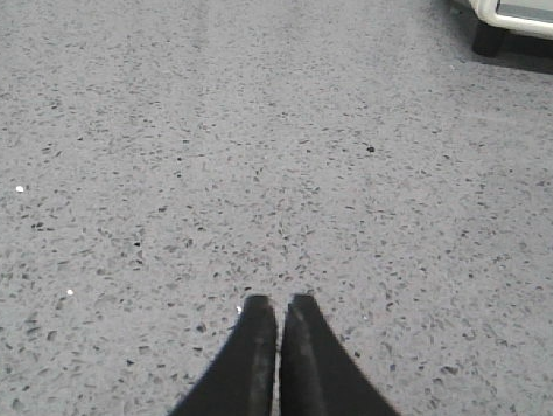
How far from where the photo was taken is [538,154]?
0.901ft

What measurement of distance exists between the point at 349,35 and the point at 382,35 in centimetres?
2.4

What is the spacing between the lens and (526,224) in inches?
9.02

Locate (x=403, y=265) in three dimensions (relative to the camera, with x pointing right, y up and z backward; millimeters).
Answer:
(44, -20, -200)

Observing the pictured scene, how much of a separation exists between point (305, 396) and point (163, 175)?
15.5 centimetres

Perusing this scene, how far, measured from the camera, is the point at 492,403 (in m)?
0.162

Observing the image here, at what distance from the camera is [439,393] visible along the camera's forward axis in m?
0.162

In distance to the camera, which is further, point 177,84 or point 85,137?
point 177,84

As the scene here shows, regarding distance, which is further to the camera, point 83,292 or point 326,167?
point 326,167

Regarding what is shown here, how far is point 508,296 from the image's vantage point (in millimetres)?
195

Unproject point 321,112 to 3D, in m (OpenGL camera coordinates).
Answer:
(0.022, 0.047, -0.280)

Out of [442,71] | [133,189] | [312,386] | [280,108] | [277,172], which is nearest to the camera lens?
[312,386]

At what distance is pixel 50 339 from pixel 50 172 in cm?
7.7

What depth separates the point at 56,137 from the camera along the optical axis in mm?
233

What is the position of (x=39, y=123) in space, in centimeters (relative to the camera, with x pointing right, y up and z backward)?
(-9.8, 3.5, -23.9)

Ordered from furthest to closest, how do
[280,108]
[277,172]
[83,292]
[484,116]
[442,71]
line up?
[442,71], [484,116], [280,108], [277,172], [83,292]

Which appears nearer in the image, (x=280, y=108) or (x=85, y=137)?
(x=85, y=137)

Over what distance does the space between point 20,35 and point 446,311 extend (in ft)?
0.831

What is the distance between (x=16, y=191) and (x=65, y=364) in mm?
77

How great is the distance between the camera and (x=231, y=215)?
0.685 ft

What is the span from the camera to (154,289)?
6.98 inches

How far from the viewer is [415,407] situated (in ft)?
0.517
